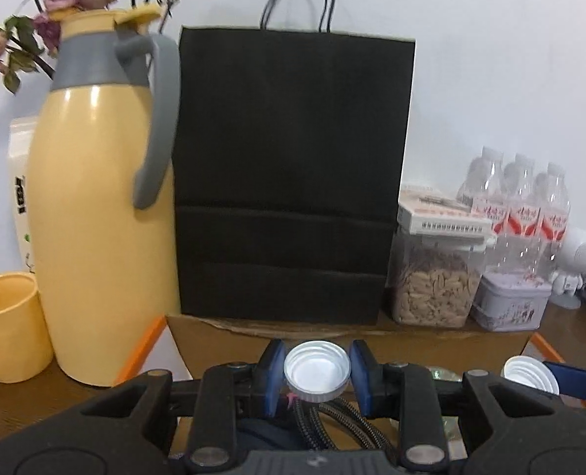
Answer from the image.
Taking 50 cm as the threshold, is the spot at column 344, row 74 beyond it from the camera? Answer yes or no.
No.
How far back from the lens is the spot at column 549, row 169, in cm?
46.4 cm.
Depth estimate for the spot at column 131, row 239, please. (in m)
0.261 m.
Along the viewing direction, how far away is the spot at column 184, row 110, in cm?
36.5 cm.
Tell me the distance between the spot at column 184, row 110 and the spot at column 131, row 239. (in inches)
6.8 in.
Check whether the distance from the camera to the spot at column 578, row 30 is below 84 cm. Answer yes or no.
Yes.
